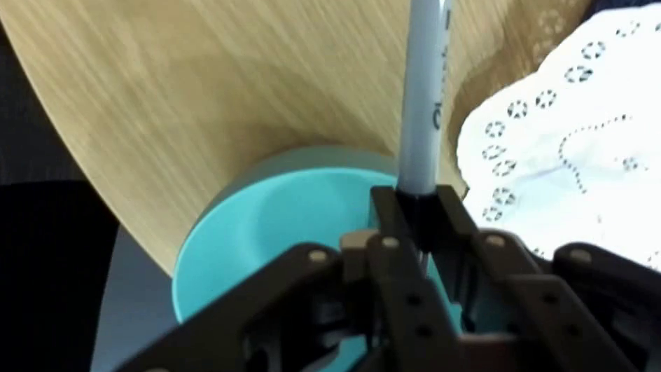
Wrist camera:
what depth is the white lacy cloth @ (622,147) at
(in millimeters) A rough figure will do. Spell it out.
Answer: Two hundred eighty-five millimetres.
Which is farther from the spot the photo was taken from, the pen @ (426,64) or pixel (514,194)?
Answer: Pixel (514,194).
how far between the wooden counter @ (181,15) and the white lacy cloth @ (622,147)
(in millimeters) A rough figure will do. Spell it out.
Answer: Two hundred forty-four millimetres.
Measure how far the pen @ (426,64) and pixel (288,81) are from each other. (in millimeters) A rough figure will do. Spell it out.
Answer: One hundred thirty-four millimetres.
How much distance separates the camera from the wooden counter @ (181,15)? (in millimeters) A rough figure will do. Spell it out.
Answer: Two hundred forty-eight millimetres.
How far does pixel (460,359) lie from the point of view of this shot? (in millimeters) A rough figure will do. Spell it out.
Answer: Eighty-two millimetres.
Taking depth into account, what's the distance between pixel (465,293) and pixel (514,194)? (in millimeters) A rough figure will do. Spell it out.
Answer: One hundred eighty-seven millimetres.
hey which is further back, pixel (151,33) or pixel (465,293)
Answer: Pixel (151,33).
